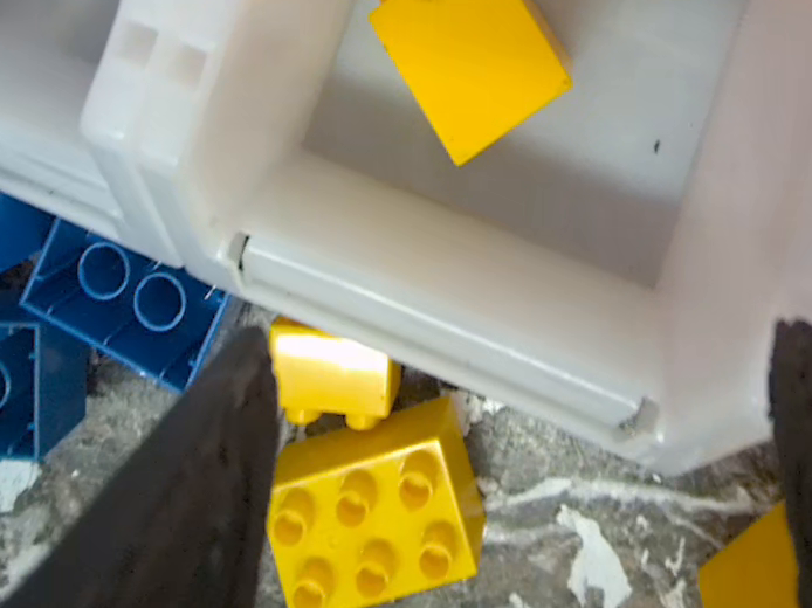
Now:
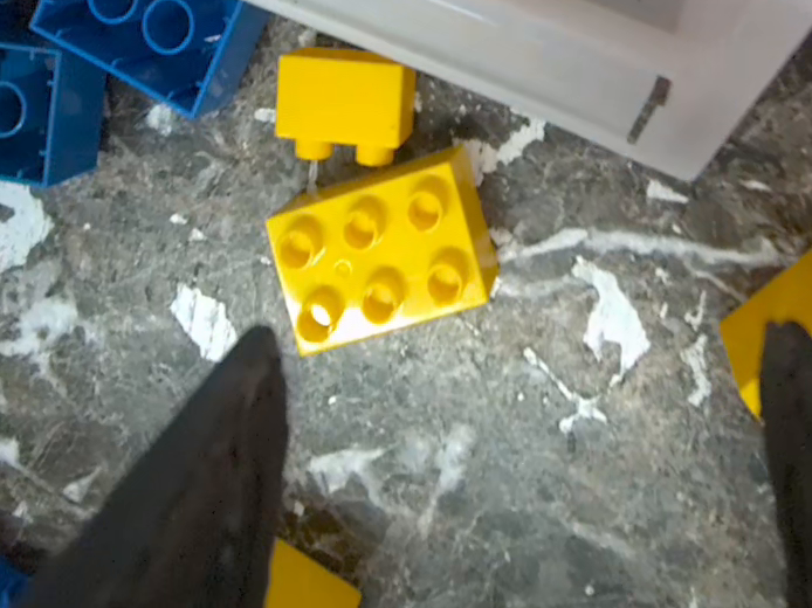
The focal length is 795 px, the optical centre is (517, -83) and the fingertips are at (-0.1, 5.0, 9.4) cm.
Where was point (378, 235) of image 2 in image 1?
[369, 510]
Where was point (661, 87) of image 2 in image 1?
[647, 408]
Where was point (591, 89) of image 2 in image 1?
[579, 396]
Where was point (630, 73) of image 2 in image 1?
[616, 389]
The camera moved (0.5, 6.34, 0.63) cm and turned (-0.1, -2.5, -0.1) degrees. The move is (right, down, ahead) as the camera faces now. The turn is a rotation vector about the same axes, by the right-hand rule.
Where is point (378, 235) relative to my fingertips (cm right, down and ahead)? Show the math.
Same point in image 1: (369, 510)
Lens distortion: small
With the camera's turn undone = (369, 510) rotated by (0.1, 2.5, 0.1) degrees = (404, 503)
Disparity in y = 503 - 235 = 268 px
Pixels from centre = 503 - (-83) = 586 px
Depth = (focal length * move down - pixels from centre * move ahead) / disparity = (795 * 6.34 - 586 * 0.63) / 268 = (5040.3 - 369.18) / 268 = 4671.12 / 268 = 17.4 cm
Right of the camera ~ -3.1 cm
Down from the camera ~ 6.5 cm
From the fingertips = (right, down, depth) - fingertips = (-3.1, 6.5, 17.4) - (-0.1, 5.0, 9.4) = (-3.0, 1.5, 8.0) cm
Between the fingers? no
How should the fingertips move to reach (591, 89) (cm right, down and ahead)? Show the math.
Same point in image 1: (579, 396)
Lens distortion: small
With the camera's turn undone = (579, 396) rotated by (0.1, 2.5, 0.1) degrees = (613, 396)
Disparity in y = 396 - 89 = 307 px
Pixels from centre = 396 - (-83) = 479 px
Depth = (focal length * move down - pixels from centre * move ahead) / disparity = (795 * 6.34 - 479 * 0.63) / 307 = (5040.3 - 301.77) / 307 = 4738.53 / 307 = 15.4 cm
Right of the camera ~ 1.4 cm
Down from the camera ~ 3.1 cm
From the fingertips = (right, down, depth) - fingertips = (1.4, 3.1, 15.4) - (-0.1, 5.0, 9.4) = (1.5, -1.9, 6.0) cm
Between the fingers? no
